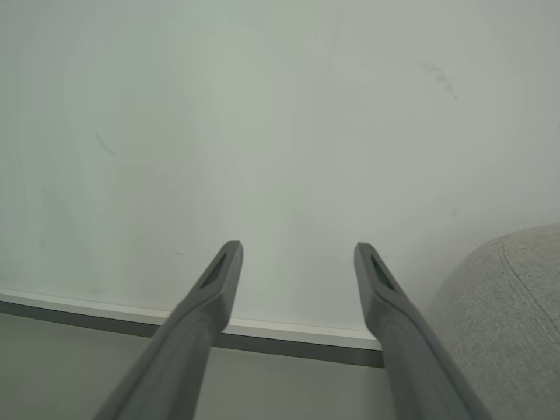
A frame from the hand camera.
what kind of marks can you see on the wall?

the wall has a few faint scuffs and small smudges.

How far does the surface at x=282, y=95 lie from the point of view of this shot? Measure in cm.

approx. 32.4 cm

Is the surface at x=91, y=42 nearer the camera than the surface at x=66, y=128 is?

yes

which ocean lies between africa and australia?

the indian ocean lies between africa and australia.

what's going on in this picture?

two grey gripper fingers are held open in front of a plain pale wall, with a floor below and a rounded grey fabric object on the right.

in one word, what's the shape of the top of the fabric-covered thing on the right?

rounded

